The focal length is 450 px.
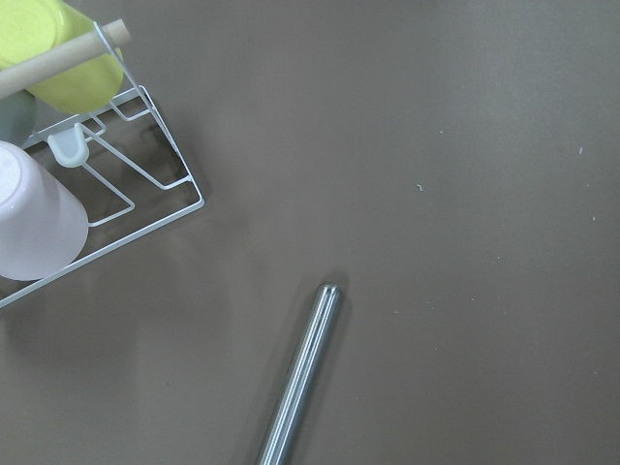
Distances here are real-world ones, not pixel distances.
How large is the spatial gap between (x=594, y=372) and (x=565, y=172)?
196 mm

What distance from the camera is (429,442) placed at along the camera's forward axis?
0.398 metres

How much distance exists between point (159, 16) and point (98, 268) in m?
0.263

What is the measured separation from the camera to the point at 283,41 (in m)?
0.466

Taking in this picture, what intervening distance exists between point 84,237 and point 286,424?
0.219 meters

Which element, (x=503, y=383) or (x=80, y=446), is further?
(x=503, y=383)

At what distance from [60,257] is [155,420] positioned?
0.166 meters

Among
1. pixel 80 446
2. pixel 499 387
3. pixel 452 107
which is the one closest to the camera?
pixel 80 446

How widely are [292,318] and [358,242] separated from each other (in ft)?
0.312

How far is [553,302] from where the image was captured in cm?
43.2

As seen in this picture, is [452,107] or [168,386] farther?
[452,107]

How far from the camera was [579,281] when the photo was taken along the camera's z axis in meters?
0.437

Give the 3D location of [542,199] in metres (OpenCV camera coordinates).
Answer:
(0.232, -0.036, 0.452)

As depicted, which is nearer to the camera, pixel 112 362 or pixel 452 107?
pixel 112 362

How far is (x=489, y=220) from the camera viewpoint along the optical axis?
0.444m

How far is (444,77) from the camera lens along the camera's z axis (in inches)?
18.56

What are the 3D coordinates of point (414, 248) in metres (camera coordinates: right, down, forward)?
(0.099, 0.013, 0.433)

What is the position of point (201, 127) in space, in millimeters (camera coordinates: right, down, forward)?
(-107, -106, 442)

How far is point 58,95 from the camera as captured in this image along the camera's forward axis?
325 millimetres

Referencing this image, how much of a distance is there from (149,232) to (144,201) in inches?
1.19

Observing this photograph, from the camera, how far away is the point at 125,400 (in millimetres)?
388

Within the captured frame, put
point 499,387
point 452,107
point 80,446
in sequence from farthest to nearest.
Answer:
point 452,107 → point 499,387 → point 80,446

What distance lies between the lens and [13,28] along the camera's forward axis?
278 millimetres
